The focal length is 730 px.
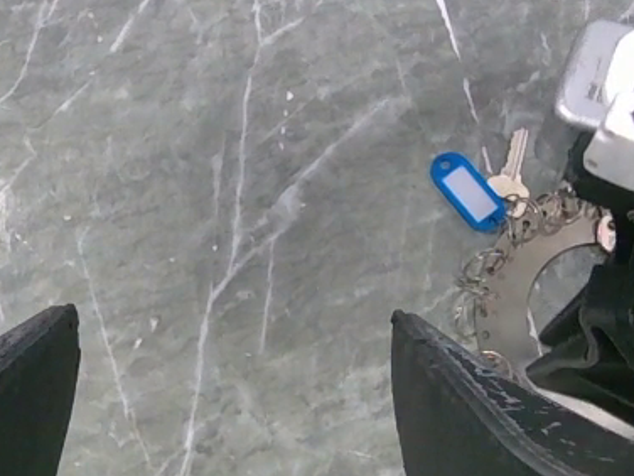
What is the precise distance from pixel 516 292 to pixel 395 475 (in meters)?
0.114

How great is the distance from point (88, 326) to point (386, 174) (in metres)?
0.177

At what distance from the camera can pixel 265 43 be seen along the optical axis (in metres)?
0.412

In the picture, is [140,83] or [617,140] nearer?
[617,140]

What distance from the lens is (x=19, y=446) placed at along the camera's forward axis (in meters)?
0.109

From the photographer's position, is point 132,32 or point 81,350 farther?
point 132,32

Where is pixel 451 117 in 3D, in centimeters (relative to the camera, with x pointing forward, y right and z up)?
(41.3, 7.4, 6.7)

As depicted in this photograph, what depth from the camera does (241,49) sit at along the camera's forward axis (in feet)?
1.341

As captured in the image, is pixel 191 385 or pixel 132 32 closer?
pixel 191 385

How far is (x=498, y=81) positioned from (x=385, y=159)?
0.083m

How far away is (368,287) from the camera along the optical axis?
383 mm

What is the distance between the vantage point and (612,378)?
0.281 metres

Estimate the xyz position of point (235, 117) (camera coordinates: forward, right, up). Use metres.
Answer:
(0.398, -0.045, 0.066)

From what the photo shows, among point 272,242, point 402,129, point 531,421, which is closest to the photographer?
point 531,421

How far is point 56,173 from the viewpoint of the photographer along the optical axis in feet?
1.239

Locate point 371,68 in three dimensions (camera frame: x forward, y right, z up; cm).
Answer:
(41.6, 3.0, 9.6)

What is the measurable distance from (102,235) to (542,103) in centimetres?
25.6

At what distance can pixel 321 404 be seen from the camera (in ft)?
1.196

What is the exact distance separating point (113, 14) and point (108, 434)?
230 mm

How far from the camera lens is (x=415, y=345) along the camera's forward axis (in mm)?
125

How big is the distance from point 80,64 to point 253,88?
3.83 inches

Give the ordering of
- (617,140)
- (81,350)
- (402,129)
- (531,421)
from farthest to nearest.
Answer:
1. (402,129)
2. (81,350)
3. (617,140)
4. (531,421)

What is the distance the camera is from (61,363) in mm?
133
